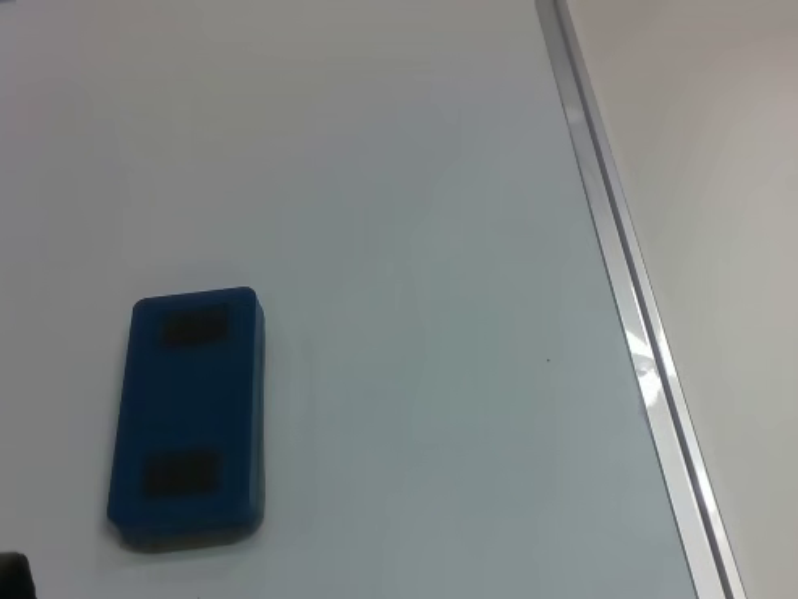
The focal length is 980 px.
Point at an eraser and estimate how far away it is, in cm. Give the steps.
Pixel: (190, 415)
Endpoints: (118, 419), (263, 419)
Span in pixels = 263 - 118 = 145 px
Physical span: about 5.7 cm
Distance = focal length * physical span / span in pixels = 980 * 5.7 / 145 = 38.5 cm
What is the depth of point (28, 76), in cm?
57.8
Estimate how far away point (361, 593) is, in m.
0.37
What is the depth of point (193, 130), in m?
0.54
